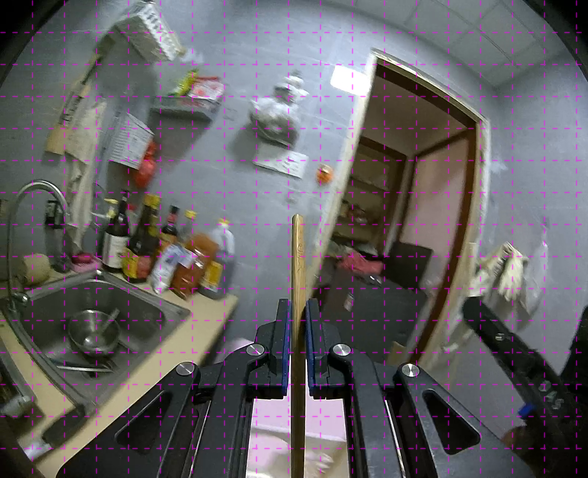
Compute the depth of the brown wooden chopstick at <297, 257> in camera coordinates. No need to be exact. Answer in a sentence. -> The brown wooden chopstick at <297, 257> has a depth from the camera of 5 in.
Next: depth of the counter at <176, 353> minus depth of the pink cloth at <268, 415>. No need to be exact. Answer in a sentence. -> The difference in camera distance, the counter at <176, 353> minus the pink cloth at <268, 415>, is 3 in.
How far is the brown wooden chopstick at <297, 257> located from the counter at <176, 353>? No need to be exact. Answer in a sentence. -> The real-world distance between the brown wooden chopstick at <297, 257> and the counter at <176, 353> is approximately 15 in.
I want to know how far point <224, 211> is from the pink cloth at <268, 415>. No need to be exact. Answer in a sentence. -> A string stretched from point <224, 211> to the pink cloth at <268, 415> would measure 25 in.
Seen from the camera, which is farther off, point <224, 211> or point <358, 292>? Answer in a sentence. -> Checking point <224, 211> against point <358, 292>, the farther from the camera turns out to be point <358, 292>.
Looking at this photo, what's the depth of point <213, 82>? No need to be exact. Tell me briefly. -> Point <213, 82> appears at a camera distance of 25 in.
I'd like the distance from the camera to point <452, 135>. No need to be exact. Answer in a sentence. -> From where the picture was taken, point <452, 135> is about 50 in away.
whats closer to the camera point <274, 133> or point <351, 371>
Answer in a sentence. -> Of the two, point <274, 133> and point <351, 371>, the one nearest the camera is point <351, 371>.
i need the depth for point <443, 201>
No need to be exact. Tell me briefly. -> Looking through the camera, point <443, 201> is about 52 in away.
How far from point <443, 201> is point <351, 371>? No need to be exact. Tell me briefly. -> From point <351, 371> to point <443, 201> it is 66 in.
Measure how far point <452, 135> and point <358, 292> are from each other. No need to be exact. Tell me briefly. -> Going straight from point <452, 135> to point <358, 292> covers 55 in.
